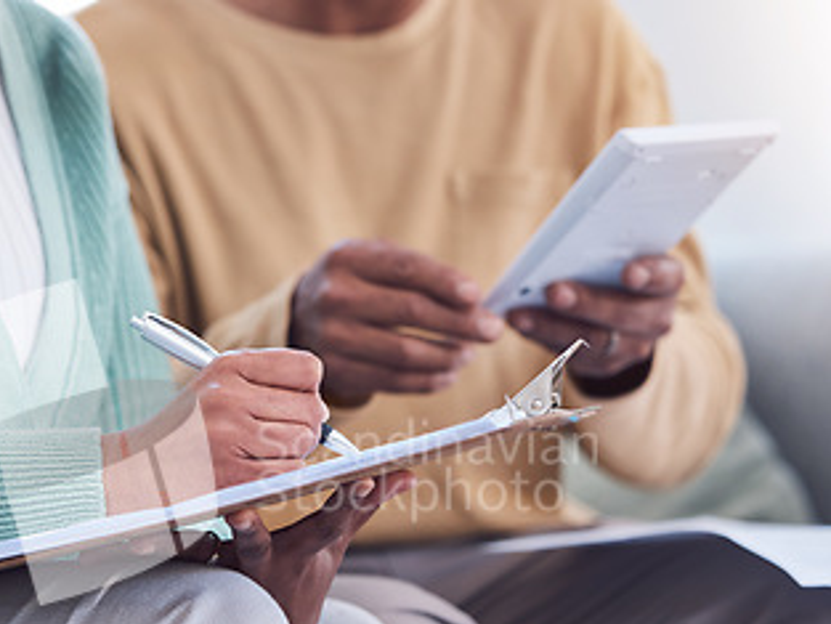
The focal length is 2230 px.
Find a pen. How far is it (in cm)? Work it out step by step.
Position in the image: (203, 357)
Endpoints: (131, 317), (359, 452)
Size in the image = sqrt((359 - 131)^2 + (452 - 317)^2) = 265 px
Actual size ≈ 13.0 cm
Distance from the camera = focal length * actual size / size in the image = 2230 * 13.0 / 265 = 109.4 cm
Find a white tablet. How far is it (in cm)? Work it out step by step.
Position in the image: (630, 205)
Endpoints: (487, 304), (776, 123)
Size in the image = sqrt((776 - 487)^2 + (304 - 123)^2) = 341 px
Actual size ≈ 20.7 cm
Distance from the camera = focal length * actual size / size in the image = 2230 * 20.7 / 341 = 135.4 cm
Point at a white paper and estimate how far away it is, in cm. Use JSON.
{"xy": [195, 505], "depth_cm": 95.5}
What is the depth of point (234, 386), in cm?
102.7
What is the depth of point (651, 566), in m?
1.440
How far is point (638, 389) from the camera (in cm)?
160.9
